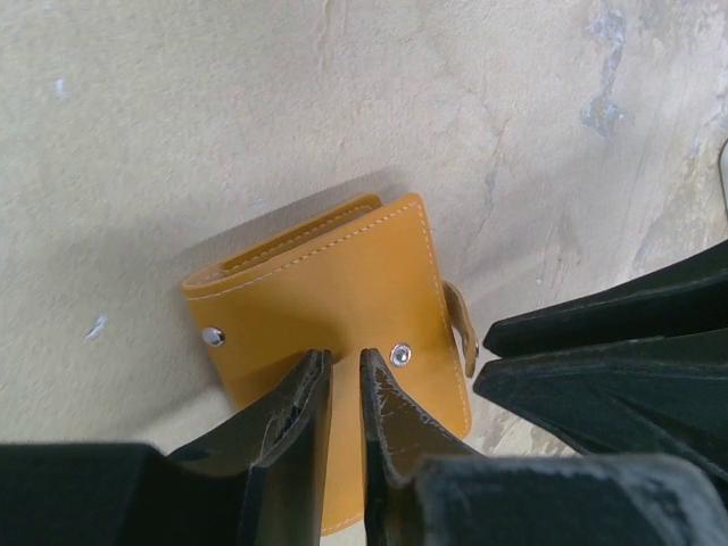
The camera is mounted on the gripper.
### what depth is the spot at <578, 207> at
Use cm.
24.2

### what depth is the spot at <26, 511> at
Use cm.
3.0

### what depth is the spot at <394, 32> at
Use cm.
15.9

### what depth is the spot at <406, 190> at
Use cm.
17.7

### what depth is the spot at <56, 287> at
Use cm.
12.1

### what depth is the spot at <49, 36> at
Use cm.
10.9

